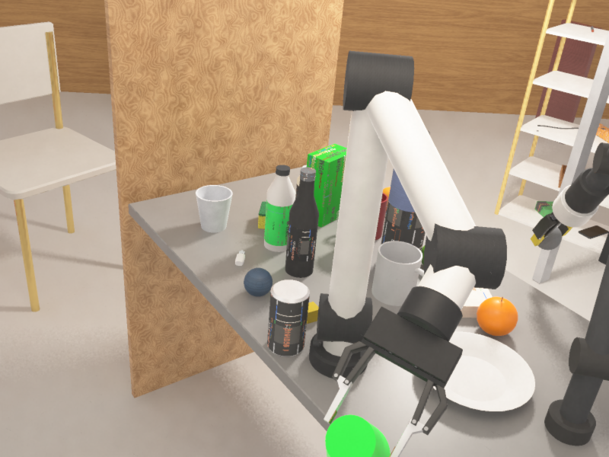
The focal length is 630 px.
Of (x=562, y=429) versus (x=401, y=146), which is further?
(x=562, y=429)

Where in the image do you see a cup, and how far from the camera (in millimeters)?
(214, 210), 1412 millimeters

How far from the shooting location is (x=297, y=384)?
104.4 centimetres

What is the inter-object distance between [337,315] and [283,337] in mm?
112

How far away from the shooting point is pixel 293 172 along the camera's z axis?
1.776 metres

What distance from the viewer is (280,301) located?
3.419ft

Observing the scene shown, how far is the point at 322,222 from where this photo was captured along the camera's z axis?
1.505 metres

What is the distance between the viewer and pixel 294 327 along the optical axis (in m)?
1.066

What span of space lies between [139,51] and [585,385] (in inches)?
43.48

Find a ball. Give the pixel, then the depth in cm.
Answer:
(258, 282), 121.3 cm

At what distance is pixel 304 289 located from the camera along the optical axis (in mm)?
1068

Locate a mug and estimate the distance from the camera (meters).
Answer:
[394,274], 1.224 meters

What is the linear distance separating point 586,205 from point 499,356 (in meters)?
0.329

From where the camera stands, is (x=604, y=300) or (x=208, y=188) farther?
(x=208, y=188)

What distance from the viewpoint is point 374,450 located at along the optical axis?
26.12 inches

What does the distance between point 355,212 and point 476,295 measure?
1.510 feet

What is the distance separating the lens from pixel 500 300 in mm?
1183

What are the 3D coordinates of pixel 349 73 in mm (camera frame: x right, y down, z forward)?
(58, -200, 817)

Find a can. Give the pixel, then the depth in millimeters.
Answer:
[288,317], 1054 millimeters

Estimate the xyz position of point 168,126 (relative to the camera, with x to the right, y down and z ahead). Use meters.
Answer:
(-0.329, -0.246, 1.531)

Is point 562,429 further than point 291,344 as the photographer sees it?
No
